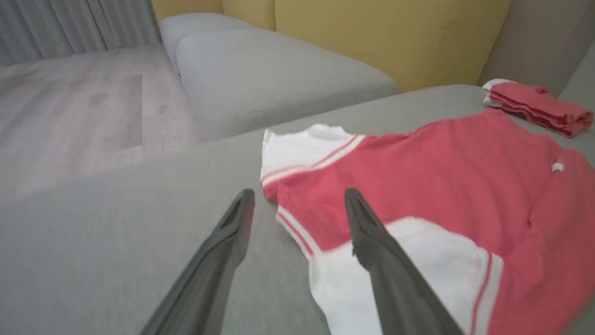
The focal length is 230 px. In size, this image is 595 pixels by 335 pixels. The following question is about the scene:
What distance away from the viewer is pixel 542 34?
2.108 ft

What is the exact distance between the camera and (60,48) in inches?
95.57

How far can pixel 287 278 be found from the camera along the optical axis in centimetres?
17.5

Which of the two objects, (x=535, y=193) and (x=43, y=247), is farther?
(x=535, y=193)

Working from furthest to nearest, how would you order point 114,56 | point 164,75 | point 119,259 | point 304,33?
point 114,56 > point 164,75 > point 304,33 > point 119,259

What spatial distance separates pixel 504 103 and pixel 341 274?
472 millimetres

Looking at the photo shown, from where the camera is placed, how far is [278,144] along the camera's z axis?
12.72 inches

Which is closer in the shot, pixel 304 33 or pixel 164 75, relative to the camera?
pixel 304 33

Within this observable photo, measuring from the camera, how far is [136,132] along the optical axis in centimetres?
111.0

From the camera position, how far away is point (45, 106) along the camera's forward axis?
1370mm

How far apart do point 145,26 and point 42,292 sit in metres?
3.455

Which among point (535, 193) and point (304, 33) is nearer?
point (535, 193)

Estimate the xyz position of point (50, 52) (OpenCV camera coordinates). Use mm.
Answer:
(-2676, -1252, 2399)

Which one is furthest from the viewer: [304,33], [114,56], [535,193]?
[114,56]

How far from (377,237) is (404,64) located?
2.651 ft

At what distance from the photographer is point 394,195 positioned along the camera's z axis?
0.239m

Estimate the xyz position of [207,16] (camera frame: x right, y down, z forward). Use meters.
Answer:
(-0.704, -1.187, 1.842)

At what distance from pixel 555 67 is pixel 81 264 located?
110.7cm

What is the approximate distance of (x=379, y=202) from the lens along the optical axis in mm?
231

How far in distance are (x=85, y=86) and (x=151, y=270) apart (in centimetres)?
214.3

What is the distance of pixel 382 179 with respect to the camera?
25.8 cm

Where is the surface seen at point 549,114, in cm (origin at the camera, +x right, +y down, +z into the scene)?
(42.4, -8.9, 37.3)

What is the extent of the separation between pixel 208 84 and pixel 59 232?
0.554 metres
